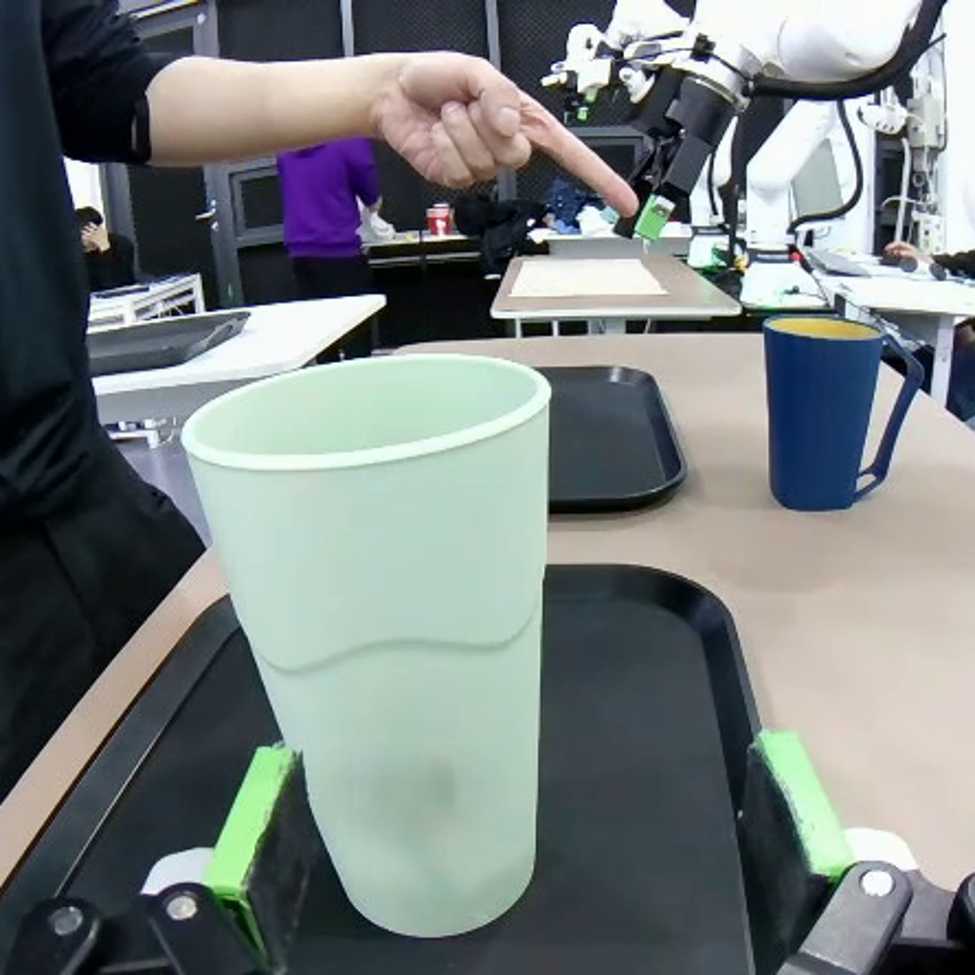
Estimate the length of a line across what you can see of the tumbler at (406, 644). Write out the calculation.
True span ≈ 7.2 cm
Edge pixels: (249, 642), (541, 647)
Span in pixels = √((541 − 249)² + (647 − 642)²) = 292 px
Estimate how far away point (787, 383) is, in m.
0.466
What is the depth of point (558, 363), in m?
0.881
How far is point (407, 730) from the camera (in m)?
0.183
